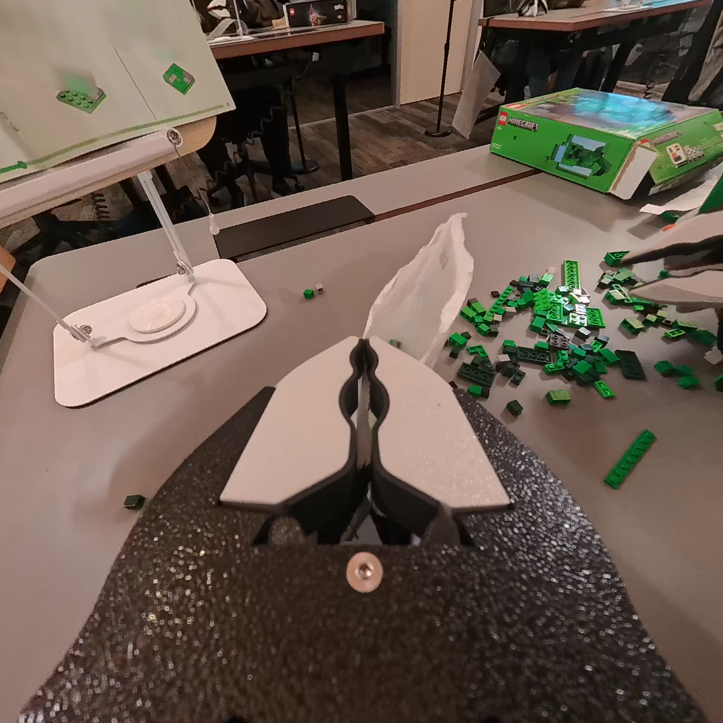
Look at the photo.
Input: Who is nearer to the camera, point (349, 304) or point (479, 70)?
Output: point (349, 304)
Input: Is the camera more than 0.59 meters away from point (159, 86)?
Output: no
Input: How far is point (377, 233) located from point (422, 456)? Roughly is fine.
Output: about 0.45 meters
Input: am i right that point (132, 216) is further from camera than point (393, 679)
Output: yes
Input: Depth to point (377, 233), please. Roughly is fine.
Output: about 0.47 meters
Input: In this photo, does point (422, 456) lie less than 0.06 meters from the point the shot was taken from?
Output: no
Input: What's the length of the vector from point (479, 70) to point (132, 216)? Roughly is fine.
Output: about 2.51 meters
